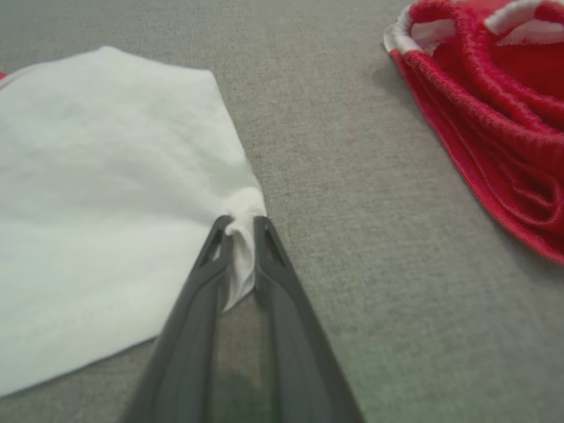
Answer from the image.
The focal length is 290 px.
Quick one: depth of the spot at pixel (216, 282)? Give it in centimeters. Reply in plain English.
Around 7.2 cm.
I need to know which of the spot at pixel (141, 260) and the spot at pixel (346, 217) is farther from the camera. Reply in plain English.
The spot at pixel (346, 217) is farther.
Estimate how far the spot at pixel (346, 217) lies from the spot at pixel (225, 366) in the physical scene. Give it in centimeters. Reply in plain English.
roughly 6.1 cm
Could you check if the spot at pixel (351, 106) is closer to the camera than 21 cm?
yes
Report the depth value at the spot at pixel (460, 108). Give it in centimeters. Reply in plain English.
I'd say 11.6 cm.
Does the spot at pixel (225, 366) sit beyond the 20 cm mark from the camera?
no
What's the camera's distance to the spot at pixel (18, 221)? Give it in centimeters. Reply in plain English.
It's roughly 7.6 cm from the lens.
